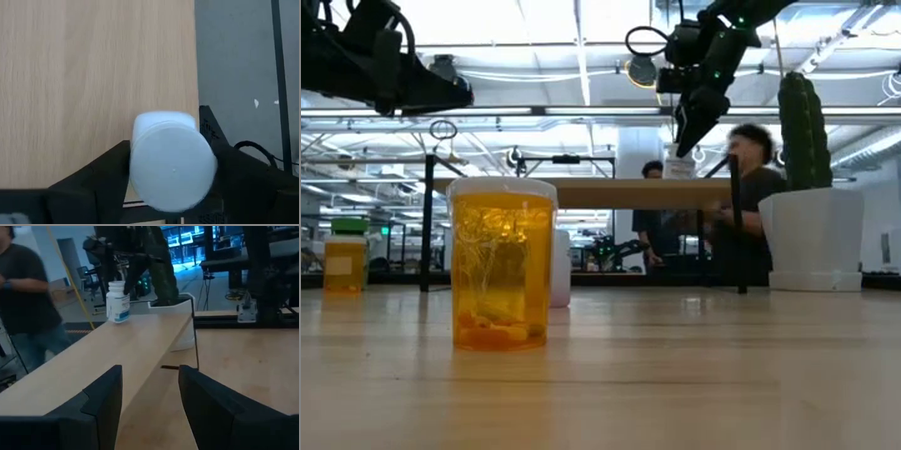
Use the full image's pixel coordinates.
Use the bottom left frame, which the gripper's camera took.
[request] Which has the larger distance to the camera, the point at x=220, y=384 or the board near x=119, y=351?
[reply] The board near x=119, y=351
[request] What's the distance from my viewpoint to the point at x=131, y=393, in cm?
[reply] About 22.3 cm
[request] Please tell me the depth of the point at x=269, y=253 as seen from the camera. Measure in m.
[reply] About 0.566 m
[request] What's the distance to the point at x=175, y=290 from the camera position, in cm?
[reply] About 57.4 cm
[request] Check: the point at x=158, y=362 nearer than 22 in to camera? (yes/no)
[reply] Yes
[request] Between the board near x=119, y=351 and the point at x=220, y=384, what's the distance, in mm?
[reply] About 260 mm
